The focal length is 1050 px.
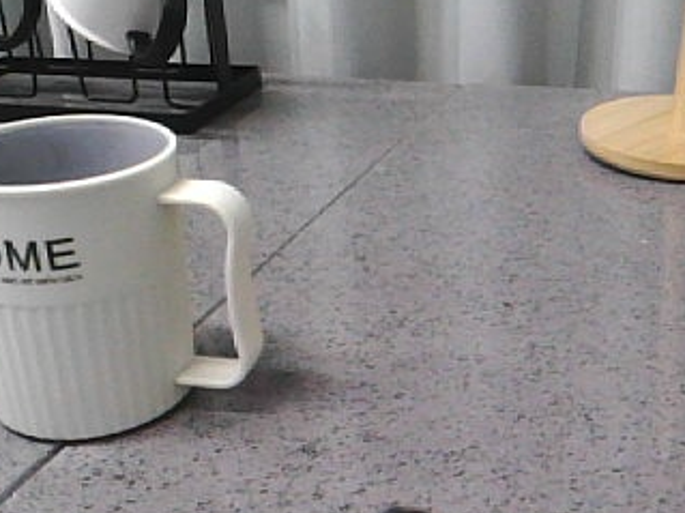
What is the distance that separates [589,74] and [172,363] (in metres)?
0.512

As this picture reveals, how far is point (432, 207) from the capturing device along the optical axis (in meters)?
0.571

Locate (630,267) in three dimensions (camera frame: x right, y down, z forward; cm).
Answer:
(13.3, 0.5, 48.7)

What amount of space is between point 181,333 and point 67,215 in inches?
2.65

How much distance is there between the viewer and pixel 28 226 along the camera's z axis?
33.8 cm

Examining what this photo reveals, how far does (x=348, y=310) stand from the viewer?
0.460m

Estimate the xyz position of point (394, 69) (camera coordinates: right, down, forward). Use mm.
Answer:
(41, -147, 840)

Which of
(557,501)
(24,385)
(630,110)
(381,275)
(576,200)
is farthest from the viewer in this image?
(630,110)

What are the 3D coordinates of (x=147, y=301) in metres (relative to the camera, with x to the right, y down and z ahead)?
(-0.067, 0.016, 0.363)

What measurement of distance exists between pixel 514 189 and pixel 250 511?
0.310m

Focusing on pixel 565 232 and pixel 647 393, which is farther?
pixel 565 232

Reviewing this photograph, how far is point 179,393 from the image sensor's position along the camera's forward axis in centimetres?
38.8

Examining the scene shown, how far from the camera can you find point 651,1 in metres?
0.739

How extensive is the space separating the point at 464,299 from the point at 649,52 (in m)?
0.369

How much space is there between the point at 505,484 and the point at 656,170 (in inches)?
11.86

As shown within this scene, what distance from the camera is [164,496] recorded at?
34.2 centimetres

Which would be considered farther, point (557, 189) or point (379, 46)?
point (379, 46)

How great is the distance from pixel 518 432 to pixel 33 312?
170mm

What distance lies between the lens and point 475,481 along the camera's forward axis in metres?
0.340

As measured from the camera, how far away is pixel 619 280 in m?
0.475

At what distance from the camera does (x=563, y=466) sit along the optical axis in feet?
1.135

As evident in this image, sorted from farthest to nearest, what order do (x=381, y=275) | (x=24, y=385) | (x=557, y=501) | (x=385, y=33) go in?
(x=385, y=33), (x=381, y=275), (x=24, y=385), (x=557, y=501)

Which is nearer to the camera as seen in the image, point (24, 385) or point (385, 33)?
point (24, 385)
